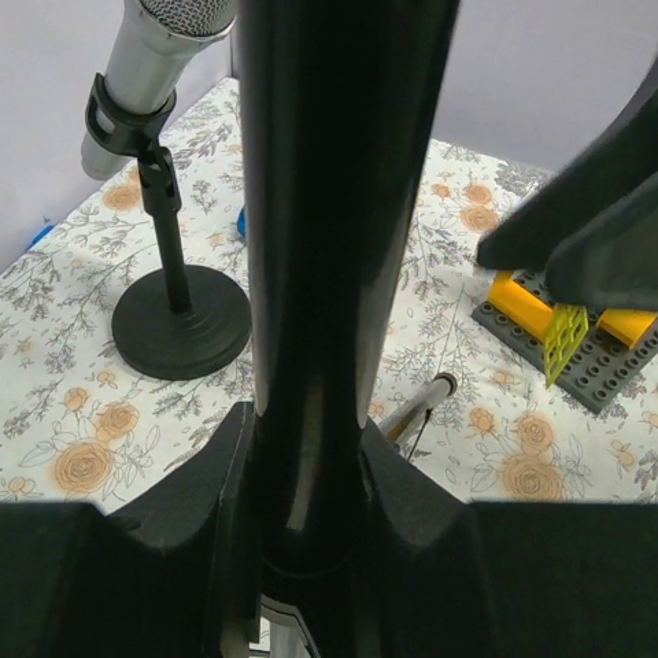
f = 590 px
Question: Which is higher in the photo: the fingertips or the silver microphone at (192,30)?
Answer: the silver microphone at (192,30)

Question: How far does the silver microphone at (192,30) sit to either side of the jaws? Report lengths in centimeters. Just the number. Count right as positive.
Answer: -4.8

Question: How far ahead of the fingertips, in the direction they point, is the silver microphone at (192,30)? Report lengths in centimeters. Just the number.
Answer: 16.8

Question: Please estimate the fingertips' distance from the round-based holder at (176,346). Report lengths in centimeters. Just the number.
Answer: 32.3

